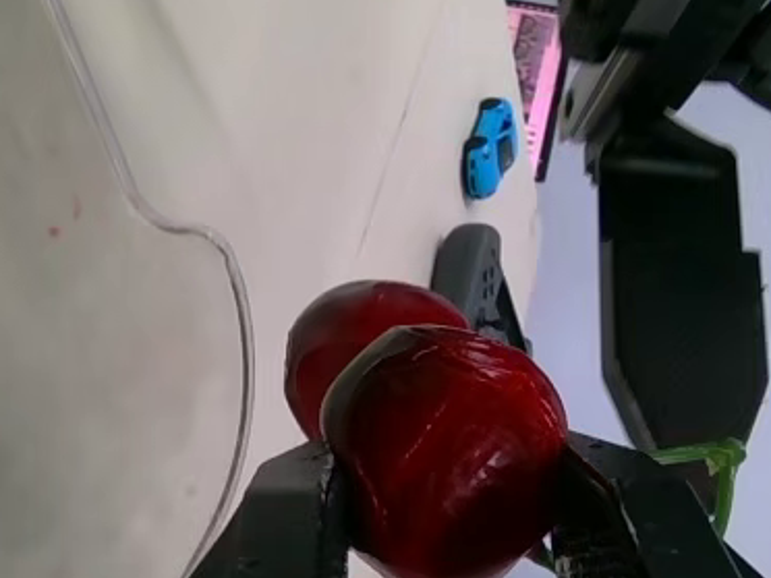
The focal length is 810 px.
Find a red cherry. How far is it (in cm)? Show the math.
Position in the image: (446, 427)
Endpoints: (352, 362), (534, 544)
Apparent span = √((534 − 352)² + (544 − 362)²) = 257 px
Physical span ≈ 2.9 cm
Distance from the camera = focal length × physical span / apparent span = 810 × 2.9 / 257 = 9.1 cm
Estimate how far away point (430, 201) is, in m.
0.516
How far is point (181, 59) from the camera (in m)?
0.263
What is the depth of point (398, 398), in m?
0.087
